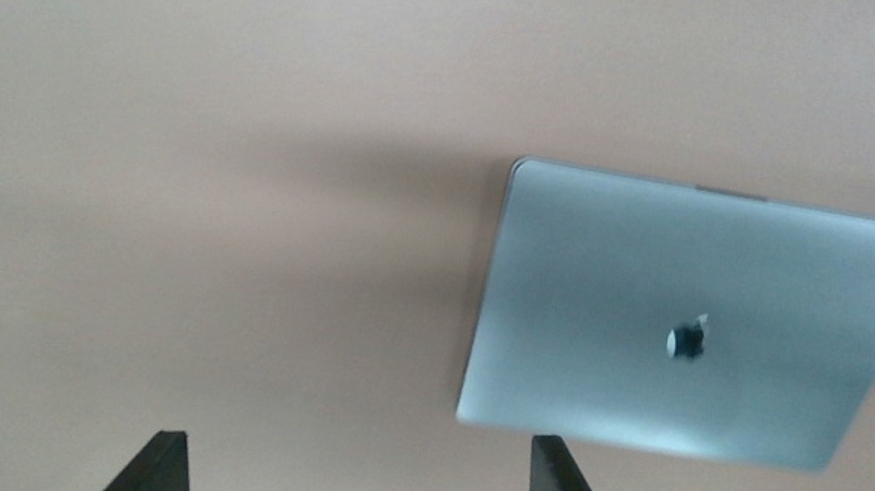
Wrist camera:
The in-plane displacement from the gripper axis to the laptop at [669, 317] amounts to 0.206 m right and 0.027 m down.
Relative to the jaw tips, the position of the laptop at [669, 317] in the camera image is higher.
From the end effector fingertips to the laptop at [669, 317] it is 0.328 m.
